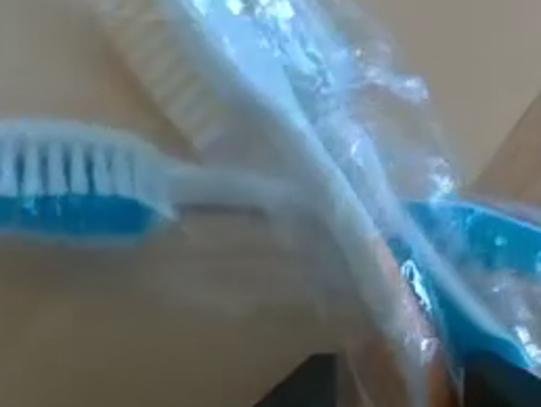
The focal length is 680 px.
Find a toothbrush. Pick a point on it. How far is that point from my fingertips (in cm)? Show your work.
Where the fingertips would meet: pixel (406, 367), depth ~ 11.0 cm
Toothbrush: pixel (57, 179), depth ~ 9.3 cm
Ahead = object depth - fingertip depth = 9.3 - 11.0 = -1.7 cm
Right of the fingertips ~ -5.0 cm
Down from the fingertips ~ -2.9 cm
Total distance = sqrt(ahead**2 + right**2 + down**2) = sqrt((-1.7)**2 + (-5.0)**2 + (-2.9)**2) = 6.0 cm
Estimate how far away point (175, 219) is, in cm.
10.5
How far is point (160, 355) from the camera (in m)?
0.10
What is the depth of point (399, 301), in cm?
11.3
